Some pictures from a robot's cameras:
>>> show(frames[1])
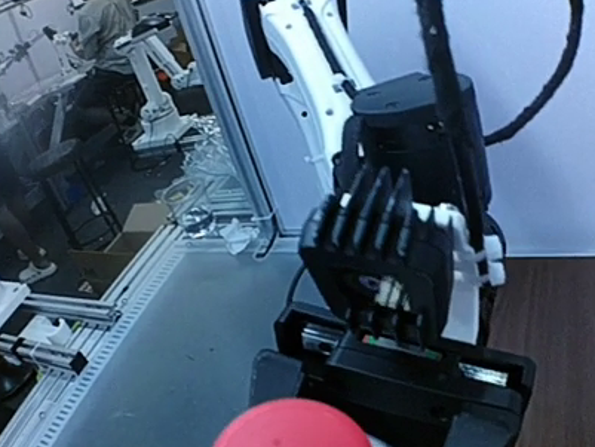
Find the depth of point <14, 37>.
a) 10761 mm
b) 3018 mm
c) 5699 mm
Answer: b
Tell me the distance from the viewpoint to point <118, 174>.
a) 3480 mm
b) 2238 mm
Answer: a
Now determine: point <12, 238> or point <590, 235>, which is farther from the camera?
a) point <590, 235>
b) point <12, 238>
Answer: b
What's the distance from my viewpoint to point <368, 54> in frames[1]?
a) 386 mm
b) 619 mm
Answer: b
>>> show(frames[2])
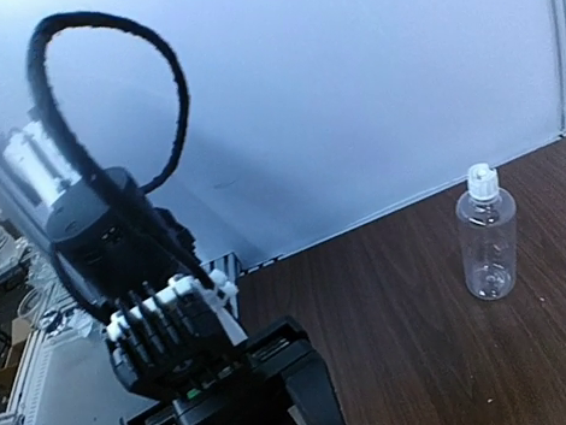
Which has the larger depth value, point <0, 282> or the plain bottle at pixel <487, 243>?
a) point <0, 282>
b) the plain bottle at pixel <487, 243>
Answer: a
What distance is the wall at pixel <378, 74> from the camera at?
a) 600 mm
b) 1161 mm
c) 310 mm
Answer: a
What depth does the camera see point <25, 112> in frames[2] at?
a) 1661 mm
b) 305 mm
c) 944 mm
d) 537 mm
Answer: d
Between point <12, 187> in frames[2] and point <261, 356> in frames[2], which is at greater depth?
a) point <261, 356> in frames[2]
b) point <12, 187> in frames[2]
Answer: b
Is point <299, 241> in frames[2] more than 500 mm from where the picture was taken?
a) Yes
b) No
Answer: a
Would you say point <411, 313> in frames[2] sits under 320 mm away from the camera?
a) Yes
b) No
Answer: b
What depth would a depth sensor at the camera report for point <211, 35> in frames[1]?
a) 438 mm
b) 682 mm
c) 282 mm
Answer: b
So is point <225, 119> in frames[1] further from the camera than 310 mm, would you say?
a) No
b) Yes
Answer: b
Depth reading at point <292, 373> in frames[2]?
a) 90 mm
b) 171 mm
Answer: b
